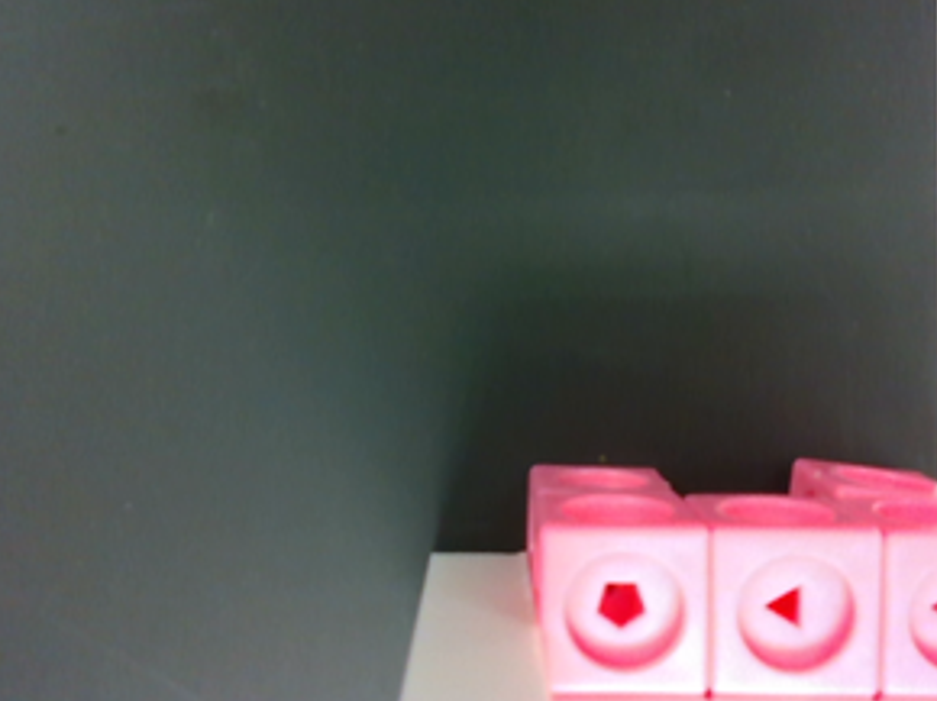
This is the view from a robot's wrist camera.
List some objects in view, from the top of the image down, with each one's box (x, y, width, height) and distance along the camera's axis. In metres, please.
- pink plastic cube: [527, 465, 145, 139]; 0.138 m
- pink plastic cube: [533, 488, 175, 207]; 0.112 m
- pink plastic cube: [688, 494, 194, 204]; 0.114 m

